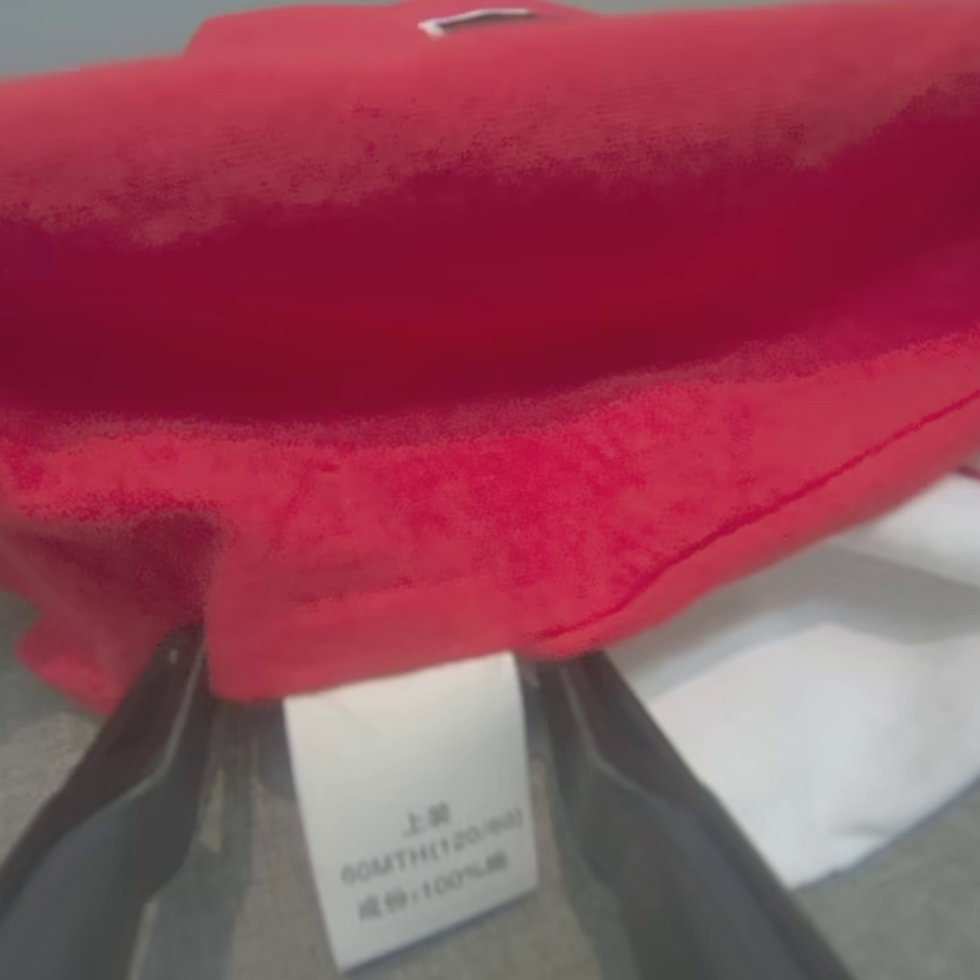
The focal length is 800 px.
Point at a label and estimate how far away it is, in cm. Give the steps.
Position in the image: (415, 806)
Opposite edges: (305, 838), (530, 789)
Apparent size = √((530 - 305)² + (838 - 789)²) = 230 px
Actual size ≈ 2.5 cm
Distance = focal length · actual size / apparent size = 800 · 2.5 / 230 = 8.7 cm
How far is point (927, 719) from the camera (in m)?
0.096
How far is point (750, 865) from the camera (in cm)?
6.5
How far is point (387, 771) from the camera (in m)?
0.086
